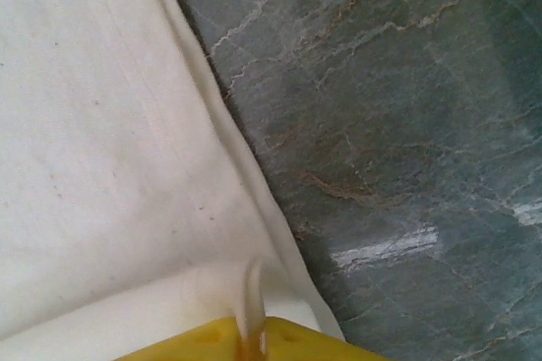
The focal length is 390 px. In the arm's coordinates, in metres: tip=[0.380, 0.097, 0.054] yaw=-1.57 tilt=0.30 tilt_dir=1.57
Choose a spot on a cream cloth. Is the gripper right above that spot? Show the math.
Cream cloth: pixel (97, 174)
Where the gripper would land: (284, 257)
Offset right in the image ≈ -0.066 m
Offset up in the image ≈ 0.020 m
Image right, in the arm's axes = (cos(yaw), sin(yaw)) = (cos(-1.57), sin(-1.57)) = (0.001, -1.000)
Image up, in the arm's axes = (-sin(yaw), cos(yaw)) = (1.000, 0.001)
Move = offset right × image right + offset up × image up = -0.066 × (0.001, -1.000) + 0.020 × (1.000, 0.001) = (0.020, 0.066) m
Goal = tip + move = (0.380, 0.097) + (0.020, 0.066) = (0.400, 0.163) m
Length of the move = √(0.020² + 0.066²) = 0.069 m
Lined up (within 0.02 m)? 0.069 ≥ 0.02, so no
